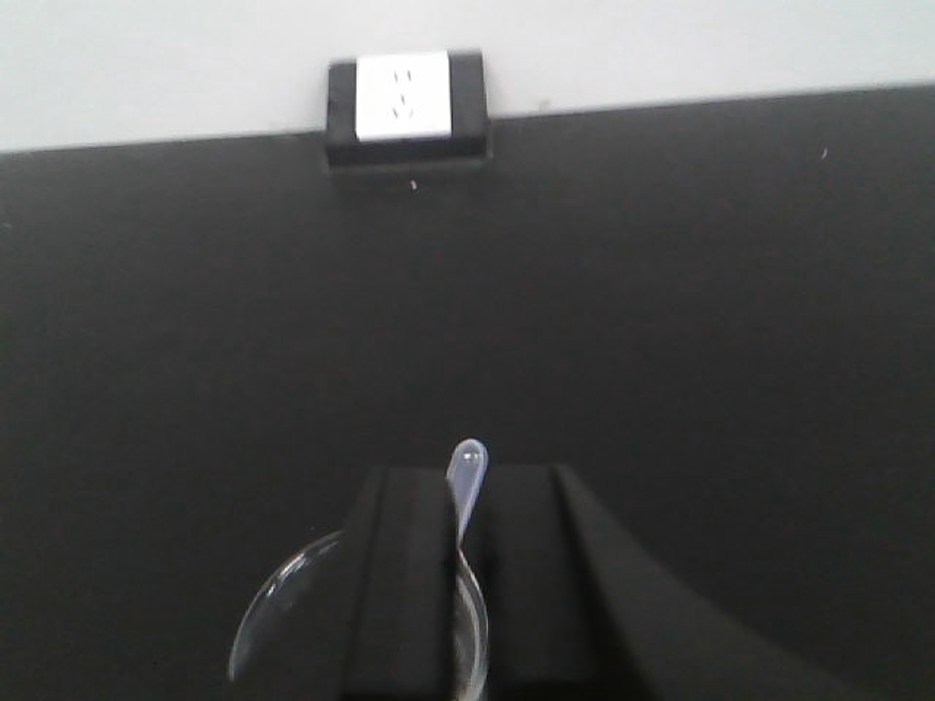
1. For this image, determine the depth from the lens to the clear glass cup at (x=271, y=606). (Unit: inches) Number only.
10.0
